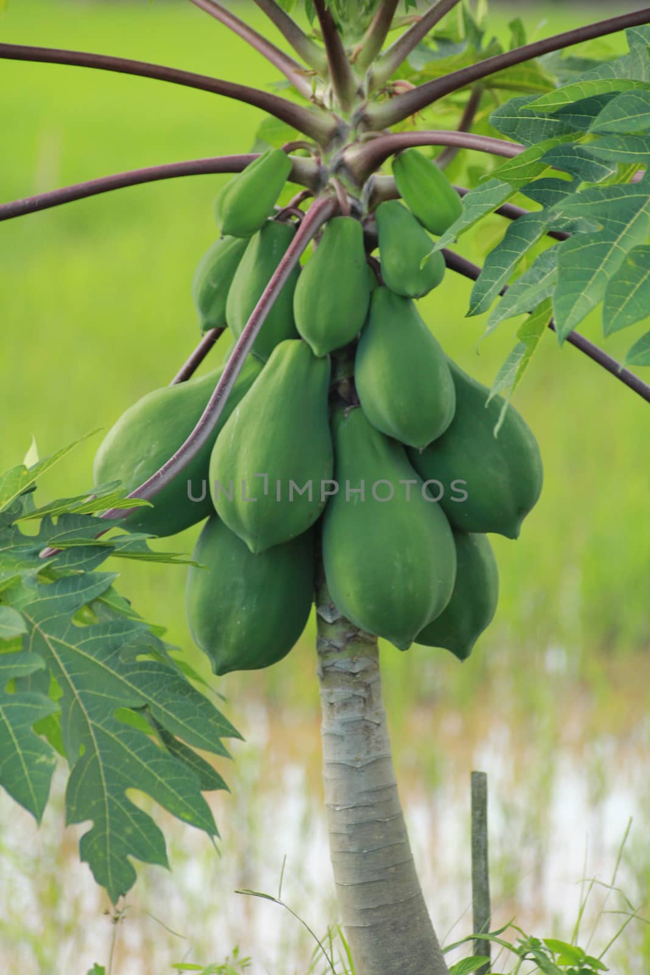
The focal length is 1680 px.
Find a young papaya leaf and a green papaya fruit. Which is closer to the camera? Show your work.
Young papaya leaf: pixel (109, 737), depth ≈ 138.5 cm
Green papaya fruit: pixel (383, 536), depth ≈ 154.9 cm
Comparison: 138.5 < 154.9
Closer: young papaya leaf
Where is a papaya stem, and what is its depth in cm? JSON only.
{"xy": [235, 357], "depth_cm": 154.0}
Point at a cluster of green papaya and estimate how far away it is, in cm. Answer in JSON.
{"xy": [332, 438], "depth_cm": 164.5}
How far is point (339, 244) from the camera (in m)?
1.598
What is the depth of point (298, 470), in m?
1.561
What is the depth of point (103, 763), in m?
1.379
